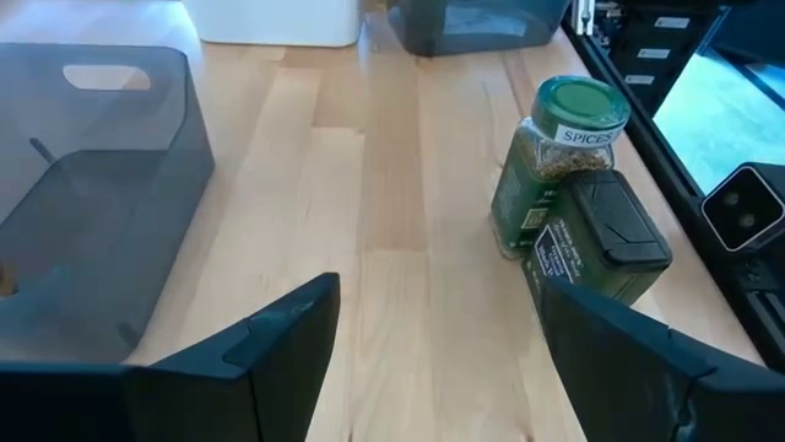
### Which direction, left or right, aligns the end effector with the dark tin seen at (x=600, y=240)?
right

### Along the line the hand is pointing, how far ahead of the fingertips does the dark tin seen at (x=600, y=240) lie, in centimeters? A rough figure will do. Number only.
6

